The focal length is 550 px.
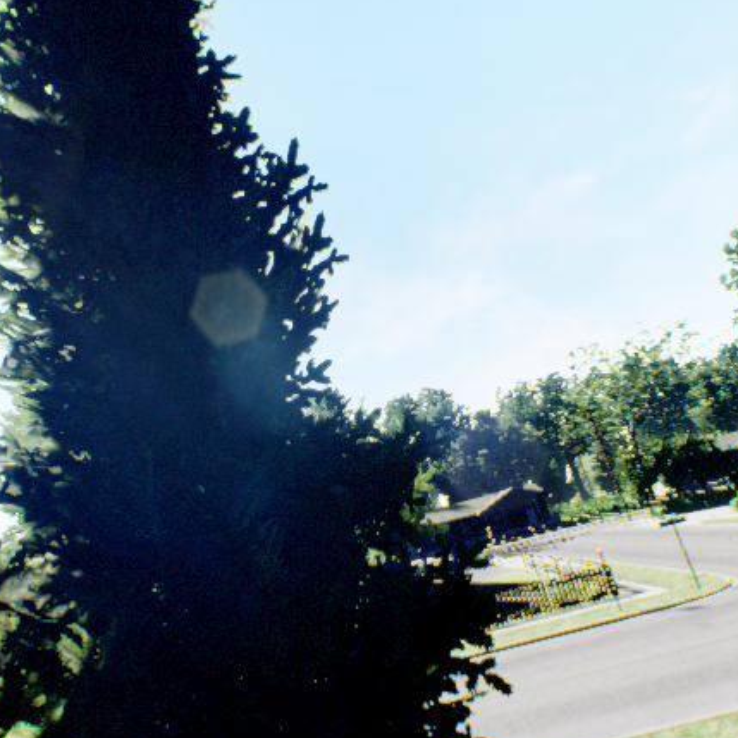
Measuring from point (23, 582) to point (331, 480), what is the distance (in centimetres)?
334

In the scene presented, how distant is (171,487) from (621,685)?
452 inches

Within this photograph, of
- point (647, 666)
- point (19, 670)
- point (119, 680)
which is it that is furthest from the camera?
point (647, 666)

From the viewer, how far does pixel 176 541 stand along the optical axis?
6343 millimetres

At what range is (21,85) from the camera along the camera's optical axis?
7548 millimetres

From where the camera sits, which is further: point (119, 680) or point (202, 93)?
point (202, 93)

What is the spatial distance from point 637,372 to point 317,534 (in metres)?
71.6

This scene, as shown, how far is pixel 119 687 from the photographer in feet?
13.5

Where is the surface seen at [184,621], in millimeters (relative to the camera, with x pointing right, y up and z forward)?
(-1877, -2560, 5437)

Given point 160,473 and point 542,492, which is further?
point 542,492

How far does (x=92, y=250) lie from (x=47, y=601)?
387 centimetres

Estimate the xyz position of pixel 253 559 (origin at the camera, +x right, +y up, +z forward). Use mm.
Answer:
(-1053, -1722, 4874)

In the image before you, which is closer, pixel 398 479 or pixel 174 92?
pixel 398 479

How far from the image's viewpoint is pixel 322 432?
245 inches

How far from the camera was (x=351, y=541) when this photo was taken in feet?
26.4

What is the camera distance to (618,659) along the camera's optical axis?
1437 centimetres

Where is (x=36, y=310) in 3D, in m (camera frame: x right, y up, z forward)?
(-3.84, 0.66, 6.16)

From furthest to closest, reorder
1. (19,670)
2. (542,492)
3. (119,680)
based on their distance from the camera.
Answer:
(542,492) > (19,670) > (119,680)

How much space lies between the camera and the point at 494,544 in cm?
6794

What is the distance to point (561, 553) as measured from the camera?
4269 centimetres

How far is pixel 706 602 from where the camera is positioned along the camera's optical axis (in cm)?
1784

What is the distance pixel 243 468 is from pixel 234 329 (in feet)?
6.09

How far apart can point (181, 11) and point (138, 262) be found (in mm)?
3545
